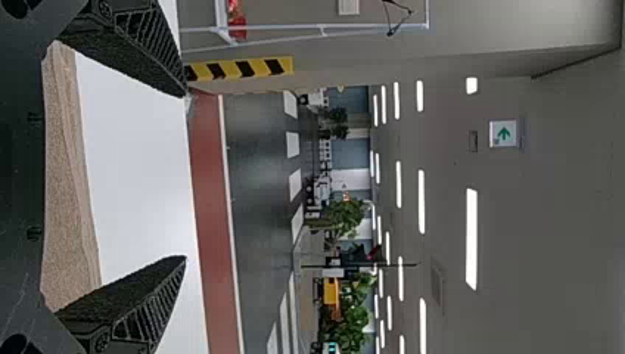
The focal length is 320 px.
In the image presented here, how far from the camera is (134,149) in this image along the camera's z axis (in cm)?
40.5

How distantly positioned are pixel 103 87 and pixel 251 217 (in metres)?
3.702

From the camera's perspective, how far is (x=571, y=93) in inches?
87.53

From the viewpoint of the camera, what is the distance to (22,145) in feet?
0.312

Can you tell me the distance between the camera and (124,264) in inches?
15.02

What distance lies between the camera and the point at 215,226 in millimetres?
2889

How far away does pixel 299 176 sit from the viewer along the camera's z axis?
8.289 metres

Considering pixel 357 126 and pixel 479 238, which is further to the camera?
pixel 357 126

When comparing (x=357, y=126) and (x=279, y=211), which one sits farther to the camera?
(x=357, y=126)

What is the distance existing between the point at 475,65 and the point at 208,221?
2.393 meters

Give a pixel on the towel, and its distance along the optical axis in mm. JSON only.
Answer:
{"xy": [67, 183], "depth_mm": 290}

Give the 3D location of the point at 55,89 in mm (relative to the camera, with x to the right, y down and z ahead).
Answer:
(-226, -76, 278)

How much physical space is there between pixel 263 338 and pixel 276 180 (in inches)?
96.76

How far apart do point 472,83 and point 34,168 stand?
431.8cm

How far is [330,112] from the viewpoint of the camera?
10588mm

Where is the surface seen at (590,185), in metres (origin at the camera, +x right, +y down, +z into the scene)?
(1.838, 0.063, 2.091)

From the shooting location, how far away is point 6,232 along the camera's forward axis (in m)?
0.093

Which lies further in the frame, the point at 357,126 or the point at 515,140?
the point at 357,126
